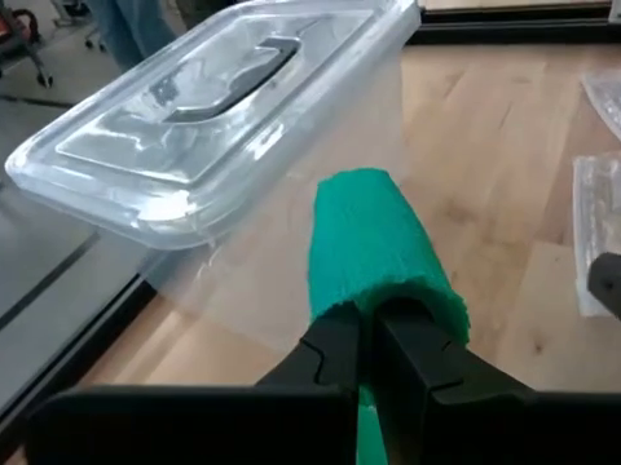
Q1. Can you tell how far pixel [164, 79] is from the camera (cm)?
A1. 29.5 cm

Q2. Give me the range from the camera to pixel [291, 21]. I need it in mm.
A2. 317 mm

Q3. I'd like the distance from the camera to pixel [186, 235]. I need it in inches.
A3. 7.1 in

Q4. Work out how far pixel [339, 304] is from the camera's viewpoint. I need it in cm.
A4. 9.2 cm

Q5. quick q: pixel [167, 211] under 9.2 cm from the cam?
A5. no

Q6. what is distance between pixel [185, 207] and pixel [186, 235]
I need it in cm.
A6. 1.4 cm

